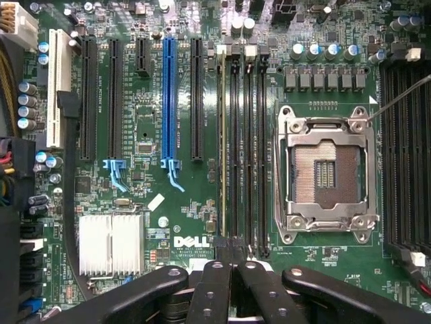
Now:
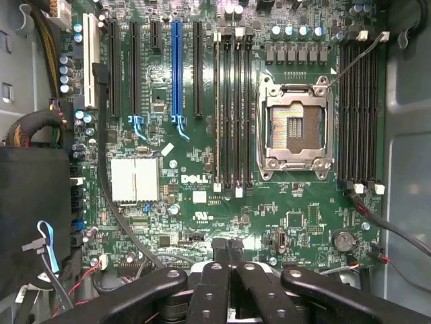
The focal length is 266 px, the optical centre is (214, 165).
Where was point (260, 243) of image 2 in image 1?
out of view
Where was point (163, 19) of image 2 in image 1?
[153, 36]
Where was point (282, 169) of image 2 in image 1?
[309, 229]
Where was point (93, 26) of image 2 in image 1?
[62, 45]
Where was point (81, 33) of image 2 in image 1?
[47, 53]
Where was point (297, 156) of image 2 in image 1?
[329, 213]
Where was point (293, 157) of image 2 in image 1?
[324, 214]
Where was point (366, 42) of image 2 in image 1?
[417, 63]
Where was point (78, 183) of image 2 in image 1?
[35, 247]
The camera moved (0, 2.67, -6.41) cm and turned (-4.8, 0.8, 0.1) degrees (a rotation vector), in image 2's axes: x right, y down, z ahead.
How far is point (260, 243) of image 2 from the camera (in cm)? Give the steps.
In image 1: out of view, so can't triangulate
Estimated depth ≈ 27.0 cm
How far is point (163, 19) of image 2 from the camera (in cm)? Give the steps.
In image 1: (153, 36)
Lens distortion: small
With the camera's turn undone = (153, 36) rotated by (4.8, -0.8, -0.1) degrees = (146, 7)
Disparity in x = 146 - 163 = -17 px
Pixels from centre = 146 - 214 = -68 px
Depth = (focal length × move right - pixels from centre × move ahead) / disparity = (266 × 0 - (-68) × (-6.41)) / (-17) = (0 - 435.88) / (-17) = -435.88 / (-17) = 25.6 cm
